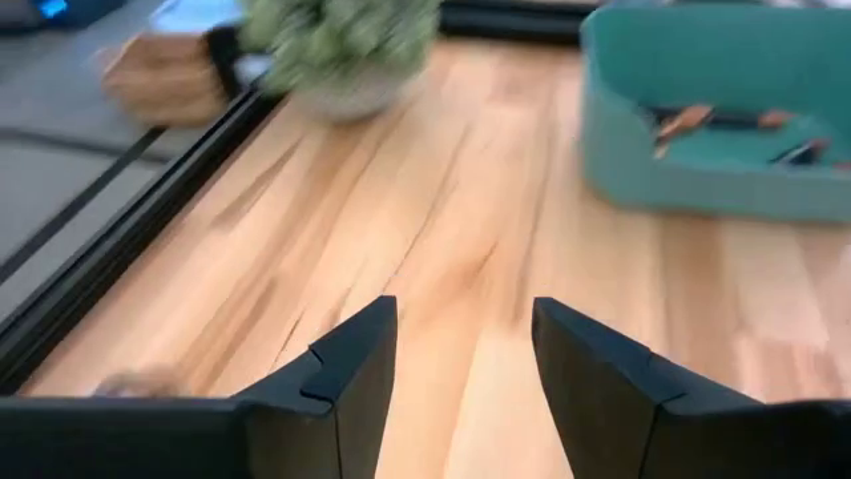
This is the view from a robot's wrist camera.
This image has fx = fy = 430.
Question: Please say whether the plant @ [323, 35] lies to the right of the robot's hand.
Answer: no

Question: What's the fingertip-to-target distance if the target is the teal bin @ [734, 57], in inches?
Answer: 13.2 in away.

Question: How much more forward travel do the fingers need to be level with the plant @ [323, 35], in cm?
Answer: 20.4 cm.

